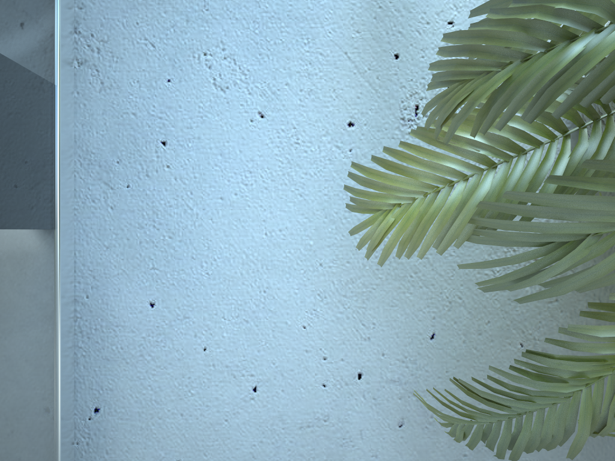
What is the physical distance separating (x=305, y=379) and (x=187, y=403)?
22 cm

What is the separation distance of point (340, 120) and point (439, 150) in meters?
0.19

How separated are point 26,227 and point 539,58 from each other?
0.75m

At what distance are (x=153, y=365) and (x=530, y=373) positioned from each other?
0.66m

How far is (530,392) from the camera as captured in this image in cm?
60

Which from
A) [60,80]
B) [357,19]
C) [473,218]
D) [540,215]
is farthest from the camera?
[357,19]

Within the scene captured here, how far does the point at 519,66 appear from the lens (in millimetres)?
428

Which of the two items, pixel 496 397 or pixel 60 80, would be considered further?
pixel 60 80

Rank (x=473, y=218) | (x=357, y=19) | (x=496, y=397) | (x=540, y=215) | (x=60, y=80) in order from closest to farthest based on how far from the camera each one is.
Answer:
1. (x=540, y=215)
2. (x=473, y=218)
3. (x=496, y=397)
4. (x=60, y=80)
5. (x=357, y=19)

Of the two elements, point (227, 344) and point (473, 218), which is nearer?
point (473, 218)

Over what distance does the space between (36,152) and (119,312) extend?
0.32 m

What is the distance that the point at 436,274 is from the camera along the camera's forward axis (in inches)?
38.6

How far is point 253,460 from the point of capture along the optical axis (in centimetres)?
98

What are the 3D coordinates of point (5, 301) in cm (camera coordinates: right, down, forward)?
(-43, 10, 76)

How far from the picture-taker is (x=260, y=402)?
3.21 feet

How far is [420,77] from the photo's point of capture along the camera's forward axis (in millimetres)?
979

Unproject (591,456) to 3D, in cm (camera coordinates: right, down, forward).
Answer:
(52, 42, 98)

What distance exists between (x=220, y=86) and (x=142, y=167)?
207 mm

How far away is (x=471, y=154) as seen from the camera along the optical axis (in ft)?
1.84

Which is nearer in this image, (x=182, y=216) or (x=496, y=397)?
(x=496, y=397)

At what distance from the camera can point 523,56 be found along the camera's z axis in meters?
0.43

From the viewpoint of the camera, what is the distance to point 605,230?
466 millimetres

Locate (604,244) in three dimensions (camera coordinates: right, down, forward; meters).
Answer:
(0.26, 0.01, 0.47)
